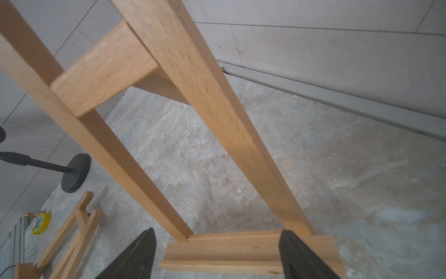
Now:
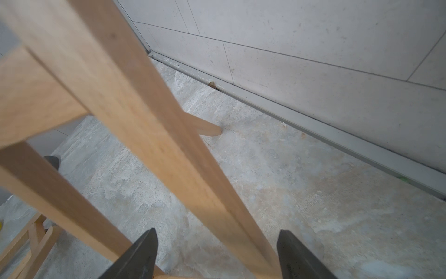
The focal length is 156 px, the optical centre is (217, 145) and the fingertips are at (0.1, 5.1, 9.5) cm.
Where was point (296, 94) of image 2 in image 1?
[306, 66]
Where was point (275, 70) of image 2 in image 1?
[283, 45]
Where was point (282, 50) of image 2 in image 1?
[289, 22]
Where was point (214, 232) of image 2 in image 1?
[244, 169]
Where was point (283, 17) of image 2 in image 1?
out of view
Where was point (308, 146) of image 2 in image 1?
[321, 113]
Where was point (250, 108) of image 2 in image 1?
[261, 86]
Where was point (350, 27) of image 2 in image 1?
out of view
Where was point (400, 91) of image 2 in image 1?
[409, 44]
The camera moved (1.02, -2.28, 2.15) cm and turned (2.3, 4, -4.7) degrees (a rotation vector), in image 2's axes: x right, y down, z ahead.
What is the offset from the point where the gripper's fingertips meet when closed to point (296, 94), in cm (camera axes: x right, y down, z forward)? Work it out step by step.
In image 1: (306, 66)
Lens distortion: small, but non-square pixels can throw off triangulation
Depth ≈ 23.9 cm
Right of the camera ≈ 12.2 cm
Down from the camera ≈ -7.2 cm
Offset = (right, down, depth) − fingertips = (12.2, -7.2, 23.9) − (0.1, 5.1, 9.5) = (12.1, -12.3, 14.4) cm
Between the fingers? no
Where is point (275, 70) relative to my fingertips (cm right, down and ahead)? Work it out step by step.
In image 1: (283, 45)
Lens distortion: small
Corrected for the turn = (283, 45) rotated by (-2.3, -4, 4.7) degrees = (276, 61)
Shift in y = 61 − 70 = -9 px, too small to triangulate
Depth ≈ 23.6 cm
Right of the camera ≈ 8.8 cm
Down from the camera ≈ -10.5 cm
Offset = (right, down, depth) − fingertips = (8.8, -10.5, 23.6) − (0.1, 5.1, 9.5) = (8.7, -15.6, 14.1) cm
Between the fingers? no
